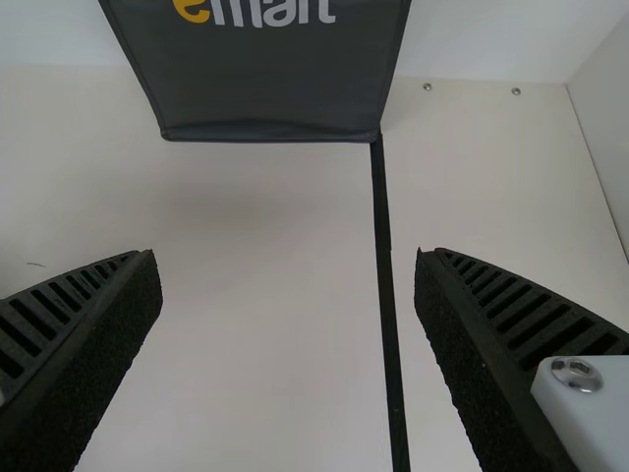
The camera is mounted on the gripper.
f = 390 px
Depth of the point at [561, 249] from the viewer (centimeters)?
48.7 centimeters
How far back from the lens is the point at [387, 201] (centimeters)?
50.3 centimeters
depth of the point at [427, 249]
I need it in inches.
18.7 inches
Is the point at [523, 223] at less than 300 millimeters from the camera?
no
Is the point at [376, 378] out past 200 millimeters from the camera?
yes
